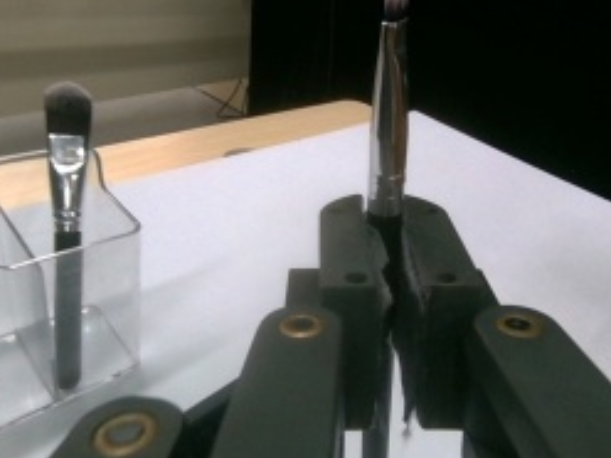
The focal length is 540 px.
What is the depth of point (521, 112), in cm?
111.1
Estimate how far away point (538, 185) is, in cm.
54.6
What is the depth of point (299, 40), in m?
1.46
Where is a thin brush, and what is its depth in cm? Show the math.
Location: (67, 102)
Opposite edges: (67, 82), (67, 387)
Span in pixels = 387 − 82 = 305 px
Physical span ≈ 14.0 cm
Distance from the camera = focal length × physical span / span in pixels = 540 × 14.0 / 305 = 24.8 cm
